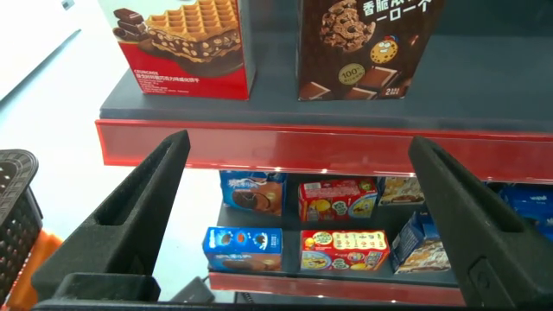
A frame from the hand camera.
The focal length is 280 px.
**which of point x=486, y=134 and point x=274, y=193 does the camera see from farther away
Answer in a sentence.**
Of point x=486, y=134 and point x=274, y=193, the one with the larger depth is point x=274, y=193.

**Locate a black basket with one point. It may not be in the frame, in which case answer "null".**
x=15, y=199

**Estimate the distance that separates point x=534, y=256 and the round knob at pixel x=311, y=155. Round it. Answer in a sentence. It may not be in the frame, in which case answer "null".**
null

